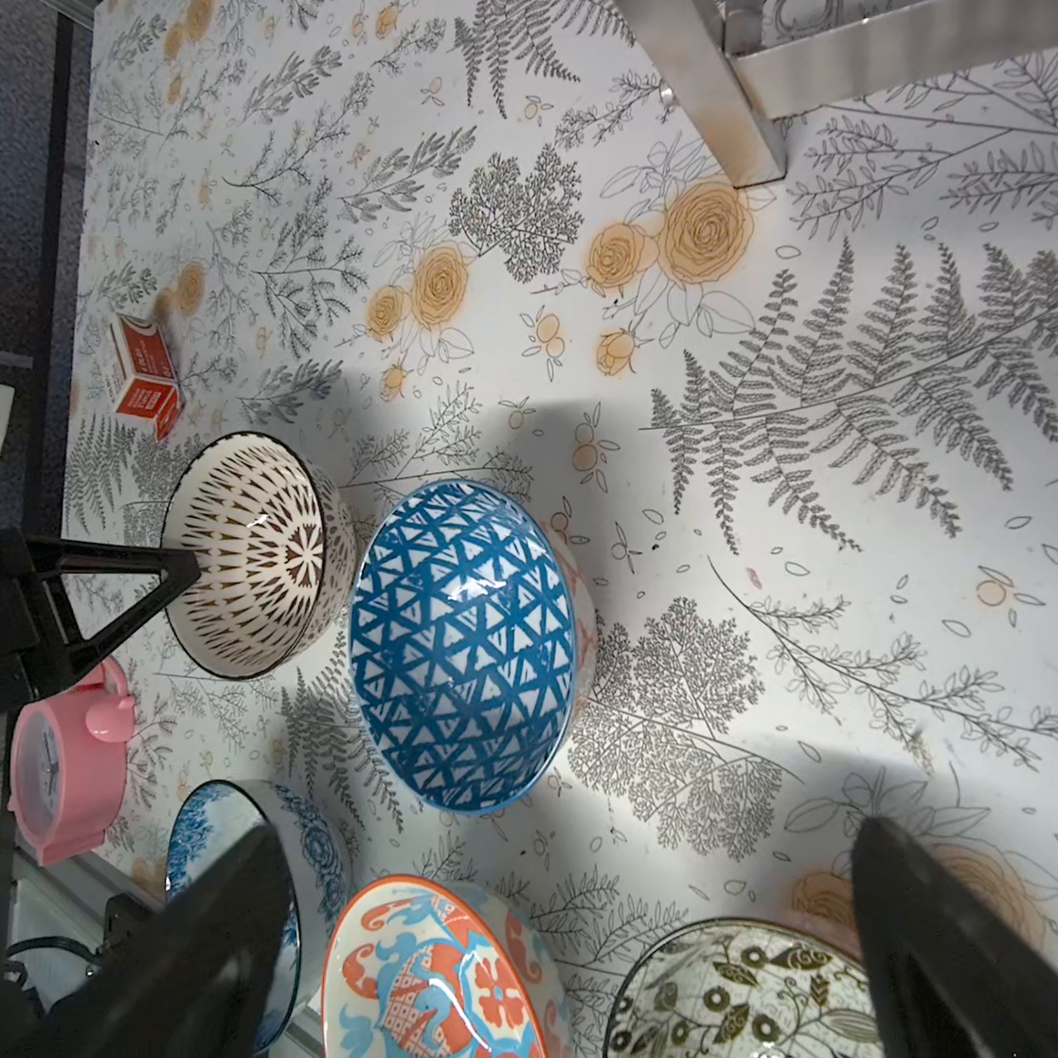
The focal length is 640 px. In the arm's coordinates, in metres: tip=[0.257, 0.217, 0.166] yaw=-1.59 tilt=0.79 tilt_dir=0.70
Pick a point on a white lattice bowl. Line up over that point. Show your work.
White lattice bowl: at (262, 520)
Where the gripper would land: (815, 690)
Offset right in the picture ≈ -0.289 m
Offset up in the picture ≈ 0.061 m
Picture right, in the arm's axes = (cos(yaw), sin(yaw)) = (cos(-1.59), sin(-1.59)) = (-0.019, -1.000)
Picture up, in the arm's axes = (-sin(yaw), cos(yaw)) = (1.000, -0.019)
Move = offset right × picture right + offset up × picture up = -0.289 × (-0.019, -1.000) + 0.061 × (1.000, -0.019) = (0.066, 0.288) m
New position = tip + move = (0.257, 0.217) + (0.066, 0.288) = (0.323, 0.505) m
Length of the move = √(0.066² + 0.288²) = 0.295 m
Lined up already (within 0.02 m)? 0.295 ≥ 0.02, so no
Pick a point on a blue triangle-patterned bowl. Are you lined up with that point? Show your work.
Blue triangle-patterned bowl: at (471, 622)
Where the gripper would land: (815, 690)
Offset right in the picture ≈ -0.147 m
Offset up in the picture ≈ 0.015 m
Picture right, in the arm's axes = (cos(yaw), sin(yaw)) = (cos(-1.59), sin(-1.59)) = (-0.019, -1.000)
Picture up, in the arm's axes = (-sin(yaw), cos(yaw)) = (1.000, -0.019)
Move = offset right × picture right + offset up × picture up = -0.147 × (-0.019, -1.000) + 0.015 × (1.000, -0.019) = (0.018, 0.147) m
New position = tip + move = (0.257, 0.217) + (0.018, 0.147) = (0.275, 0.364) m
Length of the move = √(0.018² + 0.147²) = 0.148 m
Lined up (within 0.02 m)? 0.148 ≥ 0.02, so no
